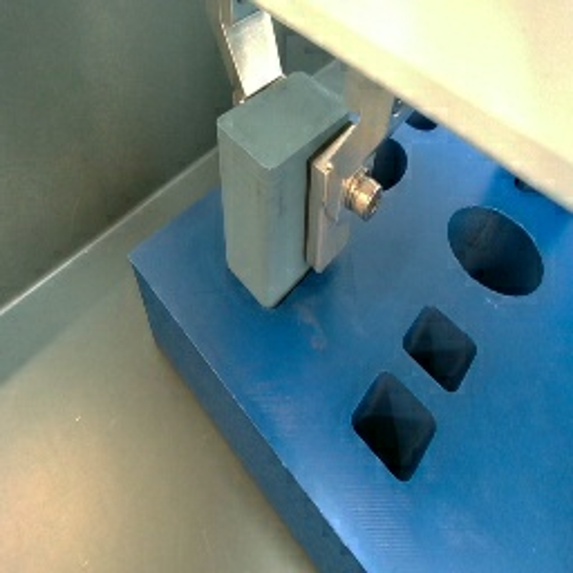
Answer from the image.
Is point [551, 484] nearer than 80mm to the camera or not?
no
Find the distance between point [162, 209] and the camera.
about 228mm
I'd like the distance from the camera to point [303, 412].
about 116mm
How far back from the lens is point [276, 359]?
about 126mm
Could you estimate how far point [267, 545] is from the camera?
about 141mm
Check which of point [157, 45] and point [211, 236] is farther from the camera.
point [157, 45]
